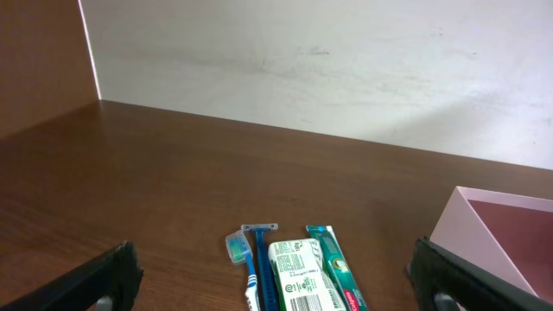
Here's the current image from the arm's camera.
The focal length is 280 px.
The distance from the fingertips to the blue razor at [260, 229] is 10.1 in.
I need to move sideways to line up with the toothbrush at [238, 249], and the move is 1.6 in to the left.
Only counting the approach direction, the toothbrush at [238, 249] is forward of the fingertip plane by 6.4 in.
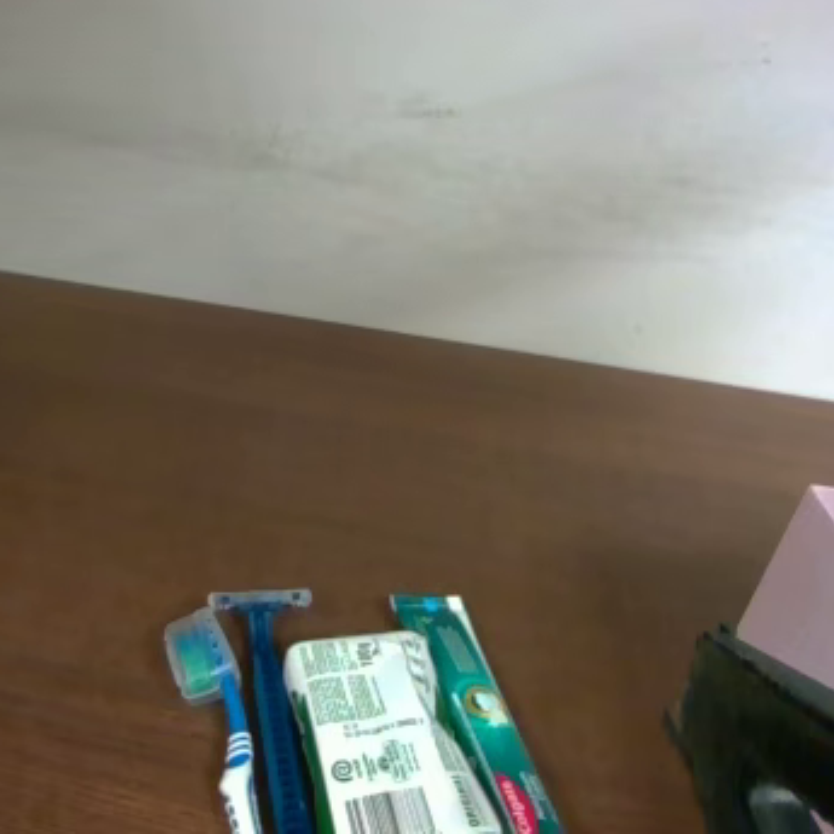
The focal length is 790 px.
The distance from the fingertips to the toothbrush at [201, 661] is 9.1 in.
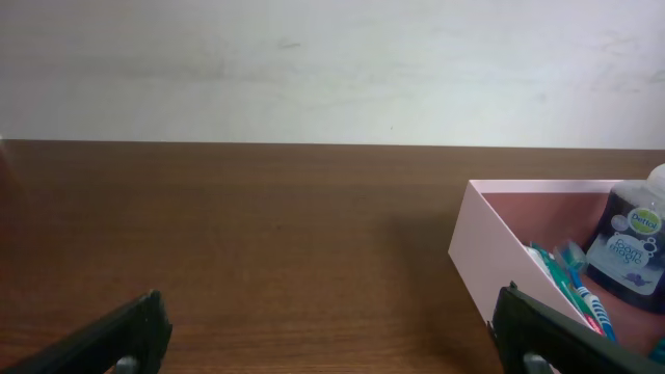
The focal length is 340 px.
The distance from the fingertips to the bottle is 13.2 in.
